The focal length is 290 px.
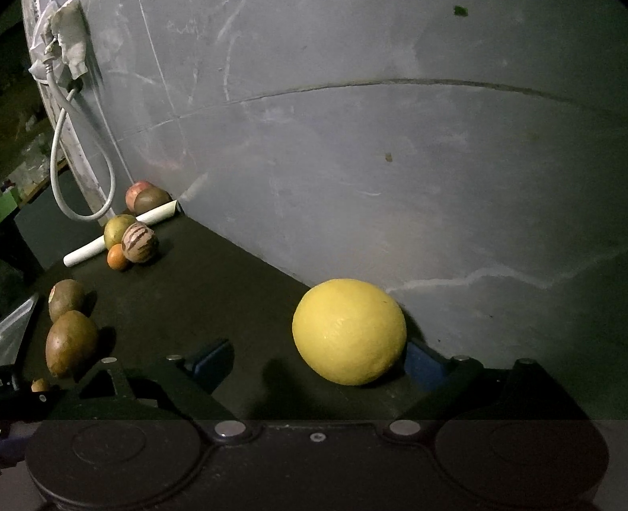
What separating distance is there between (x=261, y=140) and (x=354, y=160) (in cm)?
6.7

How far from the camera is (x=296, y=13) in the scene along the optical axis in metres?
0.09

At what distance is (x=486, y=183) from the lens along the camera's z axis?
0.09 metres

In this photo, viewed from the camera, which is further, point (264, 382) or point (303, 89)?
point (264, 382)

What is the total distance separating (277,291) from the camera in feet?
0.79

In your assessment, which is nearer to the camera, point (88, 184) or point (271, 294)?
point (271, 294)

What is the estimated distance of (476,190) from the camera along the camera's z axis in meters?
0.09

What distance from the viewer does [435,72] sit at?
0.248ft

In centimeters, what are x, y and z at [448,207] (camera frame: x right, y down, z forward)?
(5.0, -1.8, 10.2)

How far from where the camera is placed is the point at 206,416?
60 mm

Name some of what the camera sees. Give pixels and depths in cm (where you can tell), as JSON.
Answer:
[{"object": "big yellow citrus", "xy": [350, 331], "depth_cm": 13.7}, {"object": "grey wall", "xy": [395, 155], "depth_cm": 10.7}, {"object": "white cable", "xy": [54, 164]}]

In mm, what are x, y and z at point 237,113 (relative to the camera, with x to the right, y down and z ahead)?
(-46, -87, 164)

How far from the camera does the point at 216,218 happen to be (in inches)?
12.14

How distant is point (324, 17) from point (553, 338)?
156 millimetres

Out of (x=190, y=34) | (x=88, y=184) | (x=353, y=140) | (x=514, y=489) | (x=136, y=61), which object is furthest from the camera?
(x=88, y=184)

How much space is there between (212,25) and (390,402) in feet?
0.79

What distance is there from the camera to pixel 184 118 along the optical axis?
0.23 meters
